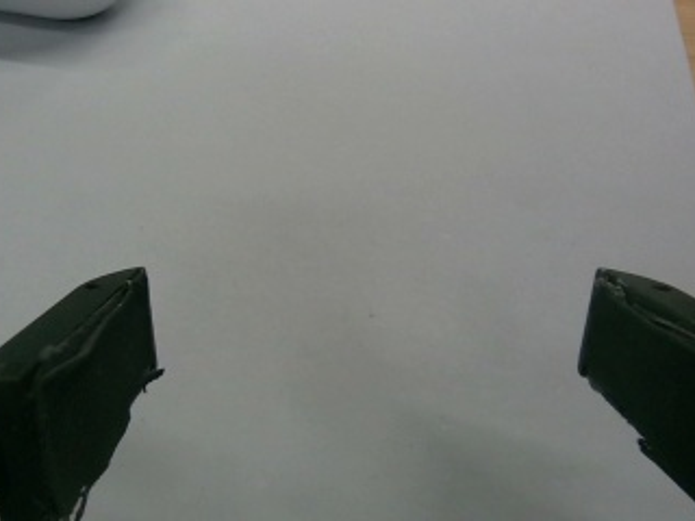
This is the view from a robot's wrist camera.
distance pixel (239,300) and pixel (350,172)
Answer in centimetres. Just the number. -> 7.2
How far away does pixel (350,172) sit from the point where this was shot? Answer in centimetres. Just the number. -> 19.7
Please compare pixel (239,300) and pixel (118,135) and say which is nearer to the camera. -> pixel (239,300)
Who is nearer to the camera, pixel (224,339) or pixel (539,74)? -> pixel (224,339)
